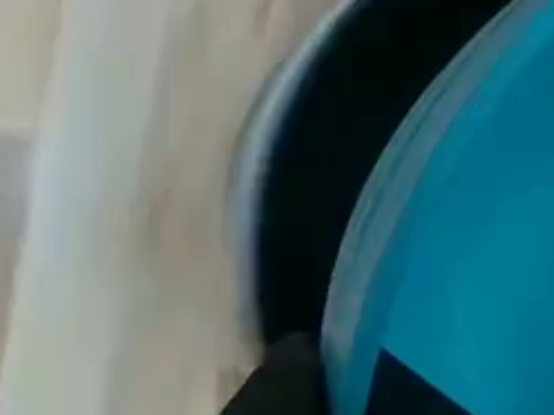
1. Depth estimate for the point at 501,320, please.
12.4 centimetres
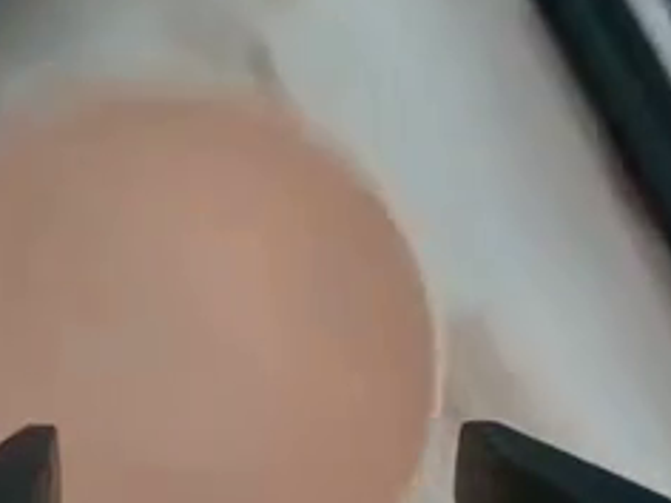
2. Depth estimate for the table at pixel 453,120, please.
33.9 centimetres
